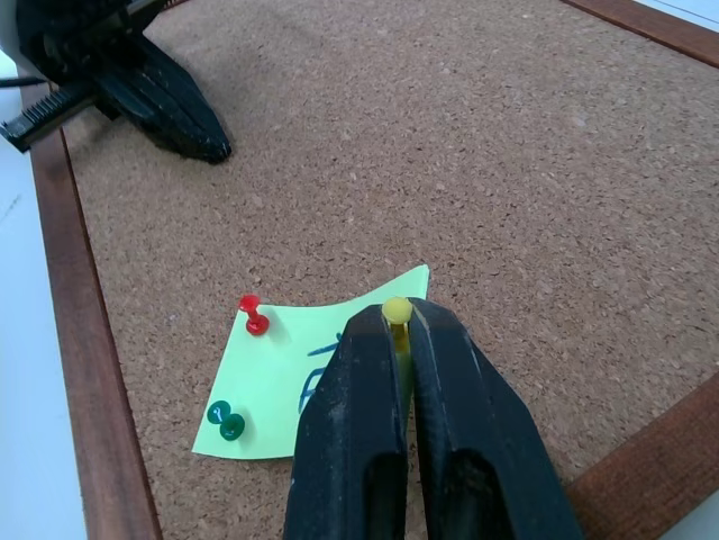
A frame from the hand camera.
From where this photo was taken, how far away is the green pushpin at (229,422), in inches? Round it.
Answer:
5 inches, roughly.
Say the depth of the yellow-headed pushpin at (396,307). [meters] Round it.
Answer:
Maybe 0.09 meters.
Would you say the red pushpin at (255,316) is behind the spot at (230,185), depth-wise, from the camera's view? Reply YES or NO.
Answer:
NO
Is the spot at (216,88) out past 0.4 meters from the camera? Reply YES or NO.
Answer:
NO
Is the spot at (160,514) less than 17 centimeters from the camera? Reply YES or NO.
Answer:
YES
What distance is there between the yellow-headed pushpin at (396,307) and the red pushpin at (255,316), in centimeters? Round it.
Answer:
7 centimeters or so.
